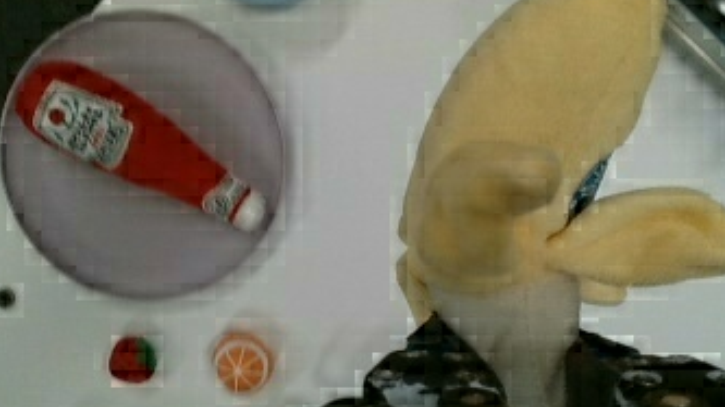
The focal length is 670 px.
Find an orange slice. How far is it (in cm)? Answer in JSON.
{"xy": [242, 360], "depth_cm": 58.5}
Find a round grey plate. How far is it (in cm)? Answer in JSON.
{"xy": [140, 247], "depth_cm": 59.3}
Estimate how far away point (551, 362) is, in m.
0.16
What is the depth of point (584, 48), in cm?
15.1
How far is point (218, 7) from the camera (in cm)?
58.8
